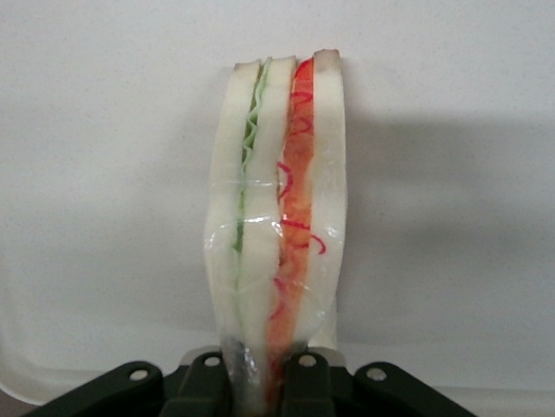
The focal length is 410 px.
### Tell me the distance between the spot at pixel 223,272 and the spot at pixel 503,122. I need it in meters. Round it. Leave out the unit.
0.15

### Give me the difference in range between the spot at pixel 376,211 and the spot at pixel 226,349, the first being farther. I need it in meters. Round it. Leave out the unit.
0.08

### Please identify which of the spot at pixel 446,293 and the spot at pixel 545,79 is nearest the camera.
spot at pixel 545,79

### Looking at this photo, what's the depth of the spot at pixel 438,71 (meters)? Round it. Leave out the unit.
0.18

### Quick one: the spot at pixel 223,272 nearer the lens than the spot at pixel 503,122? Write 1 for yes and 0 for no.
1

